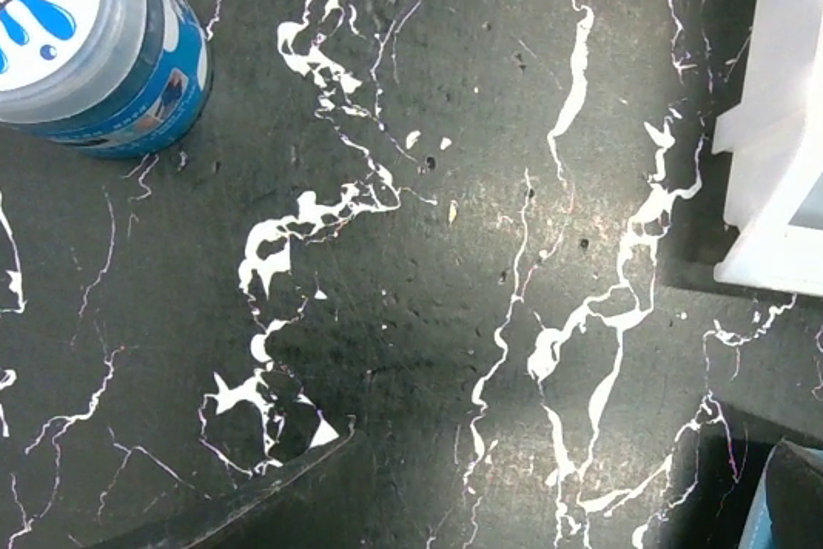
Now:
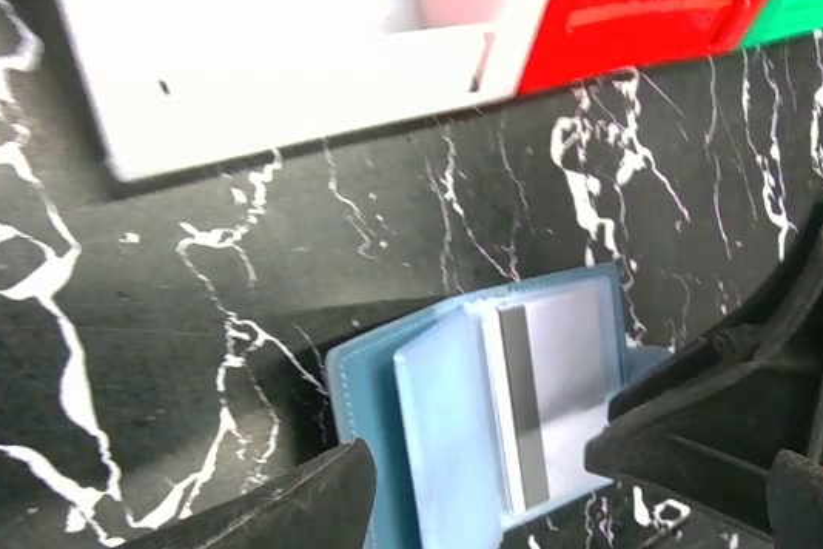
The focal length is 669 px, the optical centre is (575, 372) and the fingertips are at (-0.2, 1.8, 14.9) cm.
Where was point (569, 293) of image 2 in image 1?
out of view
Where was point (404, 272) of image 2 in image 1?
out of view
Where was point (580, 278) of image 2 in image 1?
out of view
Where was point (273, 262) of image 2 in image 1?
[752, 370]
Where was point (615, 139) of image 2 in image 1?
out of view
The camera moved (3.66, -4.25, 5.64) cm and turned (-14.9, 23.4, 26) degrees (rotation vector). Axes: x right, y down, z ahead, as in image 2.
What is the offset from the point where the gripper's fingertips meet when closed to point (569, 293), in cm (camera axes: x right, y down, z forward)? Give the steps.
Same point in image 1: out of view, so can't triangulate
Depth ≈ 28.0 cm
Right of the camera = (x - centre x) × depth / focal length = (569 - 575) × 28.0 / 669 = -0.3 cm
Down from the camera = (y - centre y) × depth / focal length = (293 - 372) × 28.0 / 669 = -3.3 cm
Offset = (right, down, depth) - fingertips = (-0.3, -3.3, 28.0) - (-0.2, 1.8, 14.9) = (-0.1, -5.1, 13.1) cm
Is that point where the fingertips would close? no
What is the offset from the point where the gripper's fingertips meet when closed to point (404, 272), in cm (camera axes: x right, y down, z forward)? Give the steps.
Same point in image 1: out of view, so can't triangulate
Depth ≈ 24.3 cm
Right of the camera = (x - centre x) × depth / focal length = (404 - 575) × 24.3 / 669 = -6.2 cm
Down from the camera = (y - centre y) × depth / focal length = (272 - 372) × 24.3 / 669 = -3.6 cm
Offset = (right, down, depth) - fingertips = (-6.2, -3.6, 24.3) - (-0.2, 1.8, 14.9) = (-6.0, -5.4, 9.4) cm
Is that point where the fingertips would close? no
